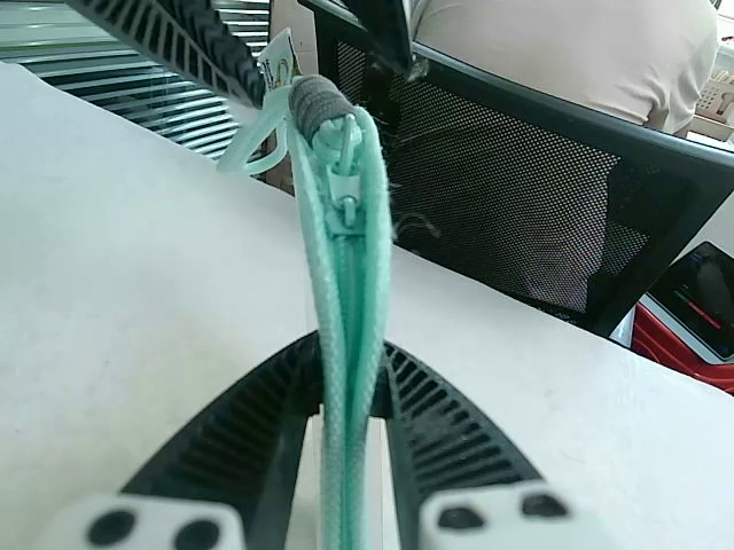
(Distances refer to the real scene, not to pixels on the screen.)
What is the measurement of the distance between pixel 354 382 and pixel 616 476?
301 millimetres

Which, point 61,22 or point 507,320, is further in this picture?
point 61,22

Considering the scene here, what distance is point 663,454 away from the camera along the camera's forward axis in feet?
1.242

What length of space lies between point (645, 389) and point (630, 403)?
31 mm

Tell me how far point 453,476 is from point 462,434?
0.039 ft

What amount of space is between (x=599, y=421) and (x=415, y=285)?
7.12 inches

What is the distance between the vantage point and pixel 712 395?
17.79 inches

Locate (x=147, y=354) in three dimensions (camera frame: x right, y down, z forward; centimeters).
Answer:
(-14.4, 4.9, 32.4)

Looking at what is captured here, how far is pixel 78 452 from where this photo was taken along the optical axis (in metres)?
0.263

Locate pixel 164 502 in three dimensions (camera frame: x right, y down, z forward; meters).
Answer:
(-0.033, 0.035, 0.080)

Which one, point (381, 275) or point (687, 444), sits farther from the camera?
point (687, 444)

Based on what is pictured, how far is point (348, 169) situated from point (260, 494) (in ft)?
0.255

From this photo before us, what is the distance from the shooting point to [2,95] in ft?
1.762

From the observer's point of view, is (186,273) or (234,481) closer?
(234,481)

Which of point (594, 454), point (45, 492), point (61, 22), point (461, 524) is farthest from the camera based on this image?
point (61, 22)

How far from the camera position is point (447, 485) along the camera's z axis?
0.282 ft

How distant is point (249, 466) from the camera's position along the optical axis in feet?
0.299

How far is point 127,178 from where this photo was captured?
475 millimetres

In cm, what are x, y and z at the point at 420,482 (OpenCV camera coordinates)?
(0.7, 3.5, 8.7)

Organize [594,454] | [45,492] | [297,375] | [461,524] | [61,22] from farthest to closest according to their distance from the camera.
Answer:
[61,22] > [594,454] > [45,492] > [297,375] > [461,524]

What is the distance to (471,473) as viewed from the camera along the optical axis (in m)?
0.088

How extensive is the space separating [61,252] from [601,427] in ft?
1.356

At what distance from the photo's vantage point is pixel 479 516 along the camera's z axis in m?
0.078
